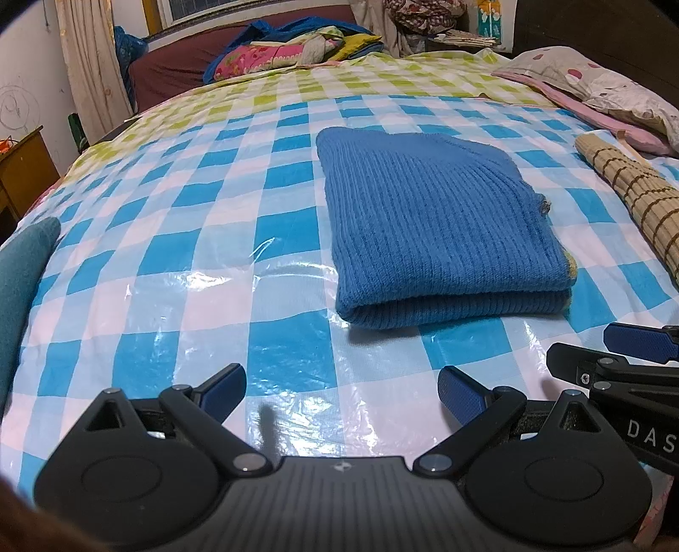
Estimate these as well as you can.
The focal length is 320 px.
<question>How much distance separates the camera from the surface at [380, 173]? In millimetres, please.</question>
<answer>218mm</answer>
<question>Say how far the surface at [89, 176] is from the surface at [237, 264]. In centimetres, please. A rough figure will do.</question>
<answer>66cm</answer>
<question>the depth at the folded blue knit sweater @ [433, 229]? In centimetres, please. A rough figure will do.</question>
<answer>19cm</answer>
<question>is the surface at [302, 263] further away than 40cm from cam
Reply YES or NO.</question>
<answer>NO</answer>
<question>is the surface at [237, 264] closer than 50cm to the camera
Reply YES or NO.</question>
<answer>YES</answer>
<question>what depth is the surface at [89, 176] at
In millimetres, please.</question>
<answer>542mm</answer>
